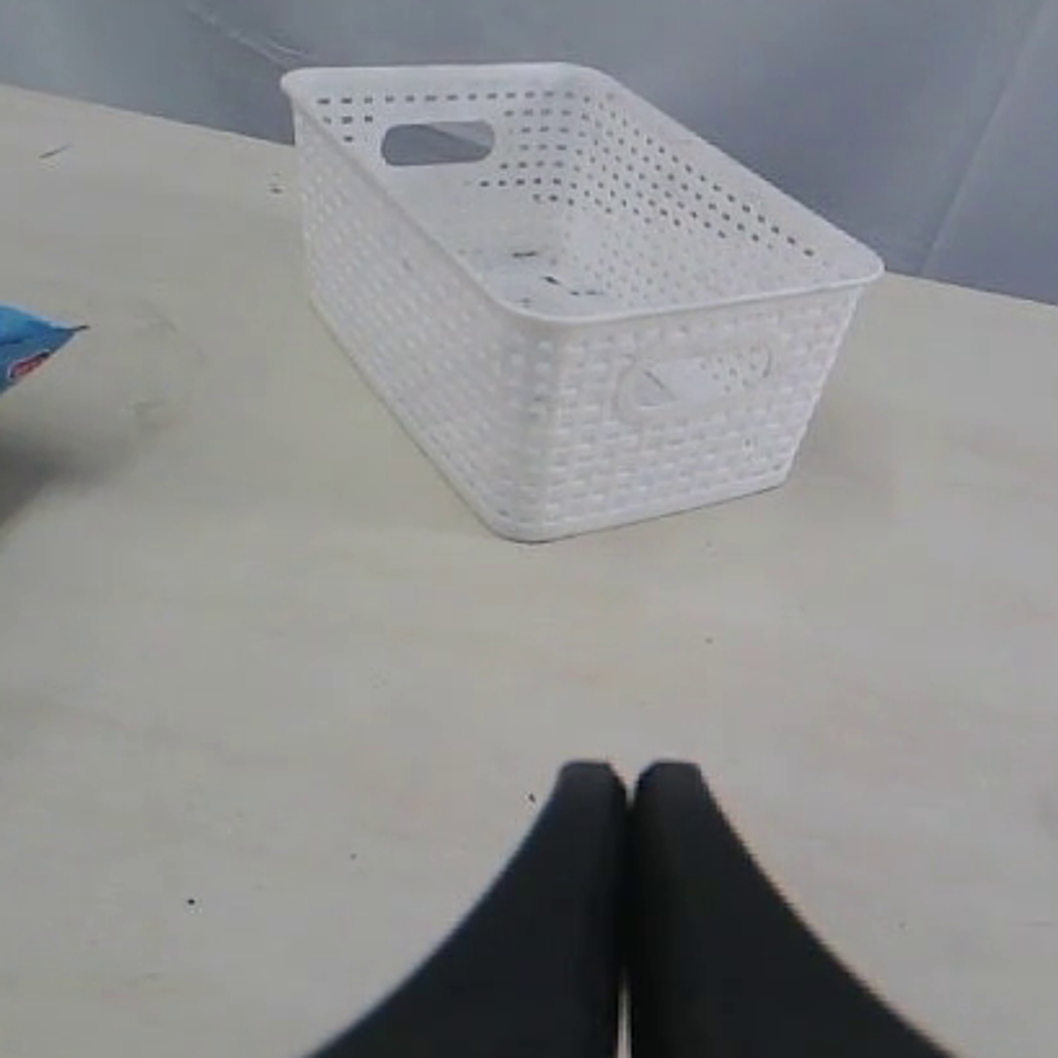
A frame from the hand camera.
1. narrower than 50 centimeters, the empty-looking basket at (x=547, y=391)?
Yes.
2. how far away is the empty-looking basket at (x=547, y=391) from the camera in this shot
The empty-looking basket at (x=547, y=391) sits 0.384 meters from the camera.
